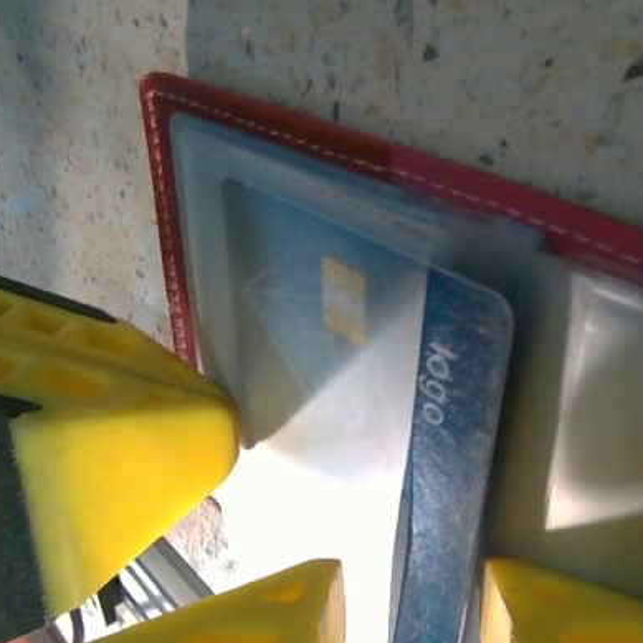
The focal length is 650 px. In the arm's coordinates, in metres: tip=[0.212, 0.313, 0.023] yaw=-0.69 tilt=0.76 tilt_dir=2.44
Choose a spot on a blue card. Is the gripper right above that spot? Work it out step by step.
Blue card: at (450, 443)
Spot straight below the gripper: (434, 573)
Offset right in the image ≈ 0.003 m
Offset up in the image ≈ 0.025 m
Image right, in the arm's axes = (cos(yaw), sin(yaw)) = (cos(-0.69), sin(-0.69)) = (0.771, -0.637)
Image up, in the arm's axes = (-sin(yaw), cos(yaw)) = (0.637, 0.771)
Move = offset right × image right + offset up × image up = 0.003 × (0.771, -0.637) + 0.025 × (0.637, 0.771) = (0.018, 0.017) m
Target = tip + move = (0.212, 0.313) + (0.018, 0.017) = (0.230, 0.330) m
Length of the move = √(0.018² + 0.017²) = 0.025 m
Lined up (within 0.02 m)? 0.025 ≥ 0.02, so no
